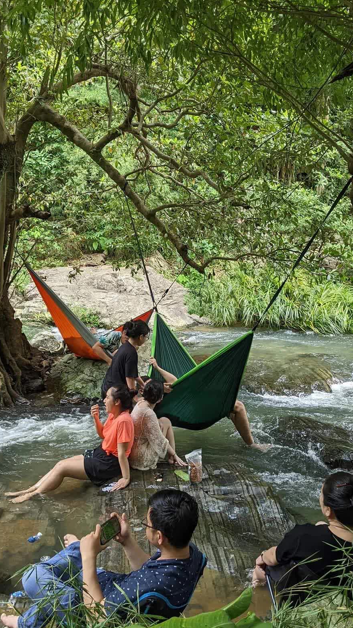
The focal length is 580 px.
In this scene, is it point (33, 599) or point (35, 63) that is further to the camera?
point (35, 63)

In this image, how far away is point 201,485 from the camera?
283cm

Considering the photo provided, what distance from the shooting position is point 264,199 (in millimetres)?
3472

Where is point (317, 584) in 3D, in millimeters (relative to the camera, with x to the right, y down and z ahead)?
(306, 586, 1234)

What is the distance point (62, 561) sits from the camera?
1656 mm

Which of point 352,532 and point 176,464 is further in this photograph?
point 176,464

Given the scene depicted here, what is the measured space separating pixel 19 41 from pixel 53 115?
69.3 inches

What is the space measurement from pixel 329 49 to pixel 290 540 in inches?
89.0

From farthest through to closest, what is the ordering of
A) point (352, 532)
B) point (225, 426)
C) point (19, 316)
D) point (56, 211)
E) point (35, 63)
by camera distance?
point (56, 211)
point (19, 316)
point (35, 63)
point (225, 426)
point (352, 532)

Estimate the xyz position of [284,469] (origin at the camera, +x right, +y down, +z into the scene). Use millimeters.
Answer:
(642, 918, 3394)

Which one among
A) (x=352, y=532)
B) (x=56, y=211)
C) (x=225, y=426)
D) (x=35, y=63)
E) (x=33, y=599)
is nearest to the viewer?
(x=33, y=599)

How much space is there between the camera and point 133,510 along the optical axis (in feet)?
8.31

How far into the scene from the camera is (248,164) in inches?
147

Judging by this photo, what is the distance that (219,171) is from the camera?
12.7 ft

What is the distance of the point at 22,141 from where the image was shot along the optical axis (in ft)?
14.7

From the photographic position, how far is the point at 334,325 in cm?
799

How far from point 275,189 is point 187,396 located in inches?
55.2

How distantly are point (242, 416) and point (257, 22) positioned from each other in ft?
7.27

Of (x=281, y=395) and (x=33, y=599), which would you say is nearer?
(x=33, y=599)

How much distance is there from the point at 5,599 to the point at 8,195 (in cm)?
346

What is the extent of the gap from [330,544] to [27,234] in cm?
837

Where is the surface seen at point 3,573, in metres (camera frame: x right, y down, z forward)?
(-0.61, 0.91, 2.02)

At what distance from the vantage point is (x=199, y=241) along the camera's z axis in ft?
14.5
